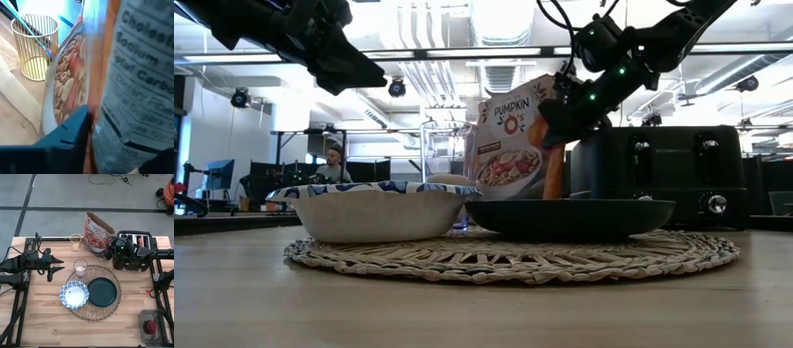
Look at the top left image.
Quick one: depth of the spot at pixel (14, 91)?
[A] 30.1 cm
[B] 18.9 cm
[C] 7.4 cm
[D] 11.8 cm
A
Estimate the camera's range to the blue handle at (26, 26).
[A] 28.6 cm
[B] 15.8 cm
A
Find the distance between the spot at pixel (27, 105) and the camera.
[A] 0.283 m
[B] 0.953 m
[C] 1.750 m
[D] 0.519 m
A
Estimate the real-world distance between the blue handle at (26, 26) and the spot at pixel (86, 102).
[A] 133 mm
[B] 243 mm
B
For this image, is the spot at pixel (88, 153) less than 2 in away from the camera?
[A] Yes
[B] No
B
